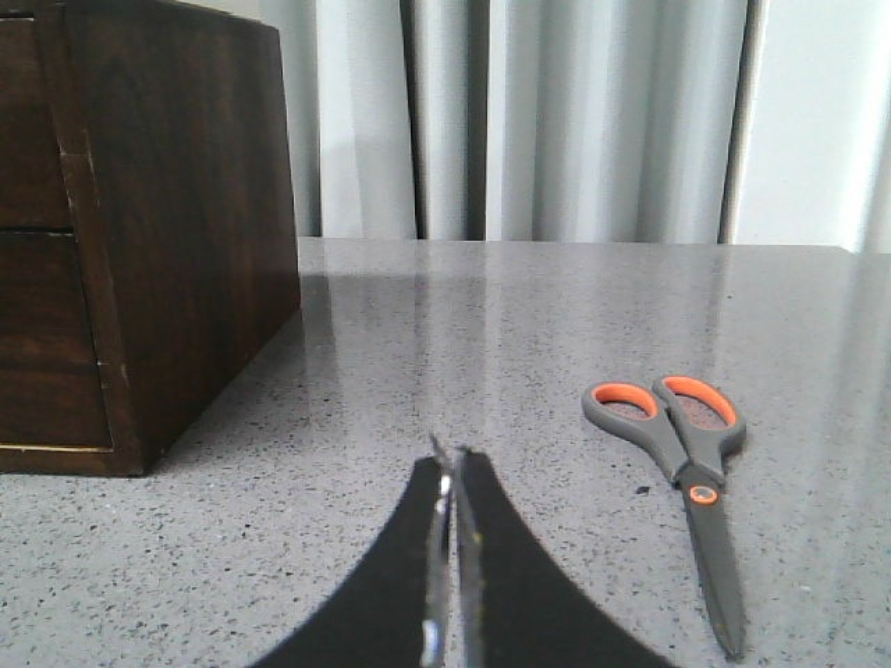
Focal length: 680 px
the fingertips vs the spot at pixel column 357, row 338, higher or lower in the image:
lower
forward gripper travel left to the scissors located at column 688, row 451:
17 centimeters
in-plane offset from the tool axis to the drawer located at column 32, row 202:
left 16 centimeters, then up 2 centimeters
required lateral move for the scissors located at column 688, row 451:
right
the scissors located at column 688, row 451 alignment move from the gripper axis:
right 11 centimeters, then down 10 centimeters
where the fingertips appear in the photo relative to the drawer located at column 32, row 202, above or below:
below
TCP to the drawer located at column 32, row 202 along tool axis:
17 centimeters
